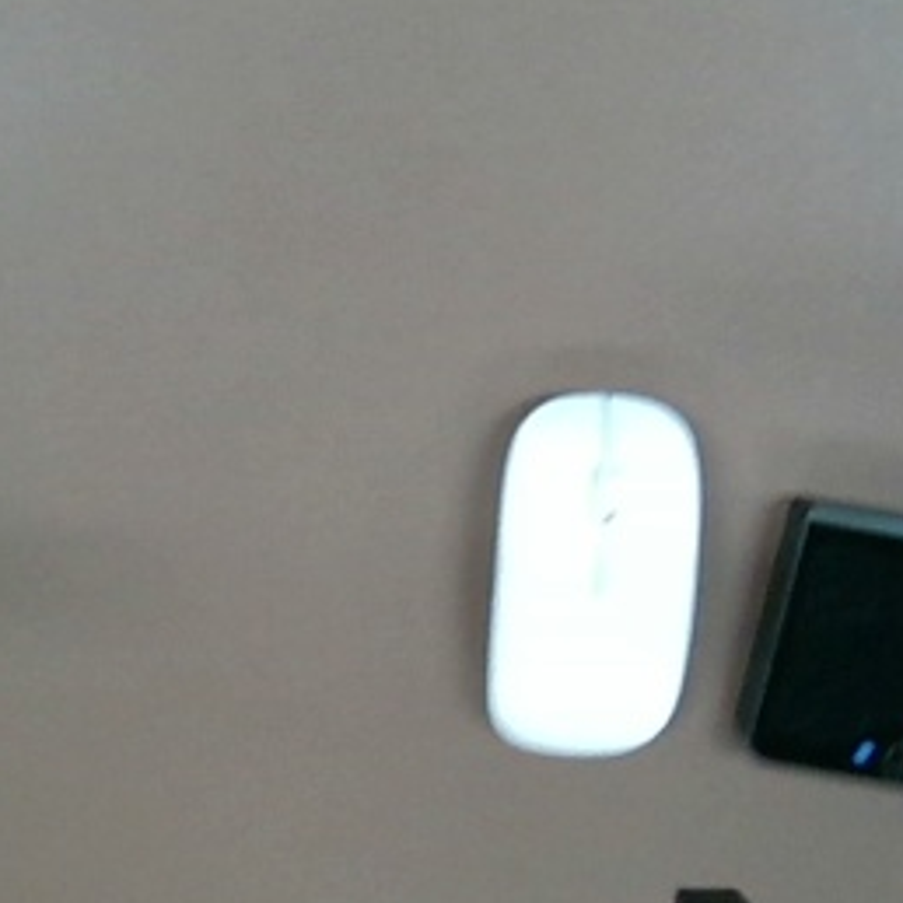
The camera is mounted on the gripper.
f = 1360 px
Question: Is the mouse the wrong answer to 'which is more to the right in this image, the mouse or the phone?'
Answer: yes

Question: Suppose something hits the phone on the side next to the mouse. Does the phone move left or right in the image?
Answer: right

